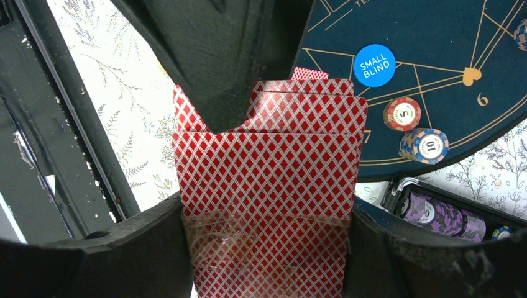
breadth of the blue small-blind button ... 5.2 centimetres
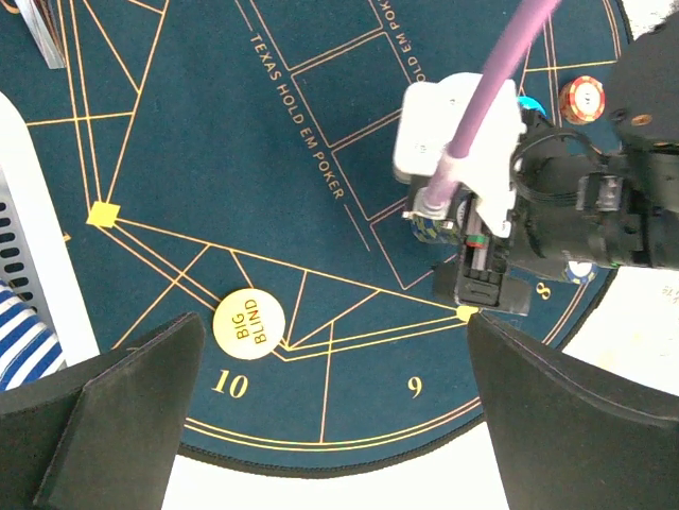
breadth of the yellow round BIG BLIND button ... 5.1 centimetres
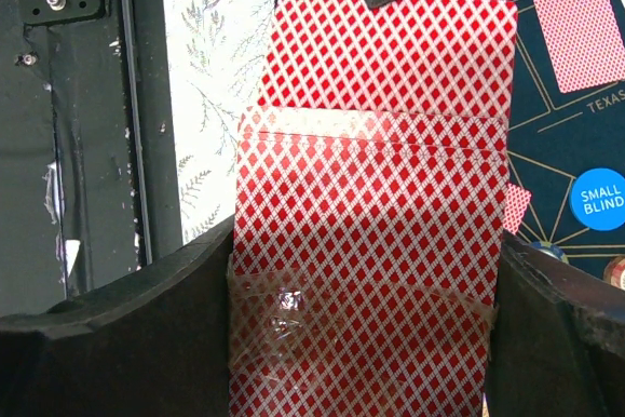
breadth of the blue button ... 5.1 centimetres
